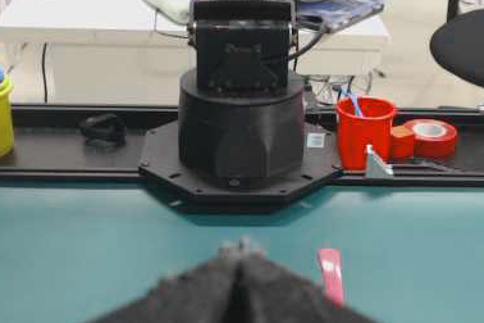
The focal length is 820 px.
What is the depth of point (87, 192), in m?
0.812
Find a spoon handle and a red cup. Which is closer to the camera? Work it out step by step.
Spoon handle: pixel (329, 277), depth ~ 67.6 cm
Red cup: pixel (365, 133), depth ~ 86.3 cm
Compare the depths: 67.6 < 86.3
Closer to the camera: spoon handle
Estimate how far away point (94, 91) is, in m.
1.630
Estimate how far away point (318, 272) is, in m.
0.694
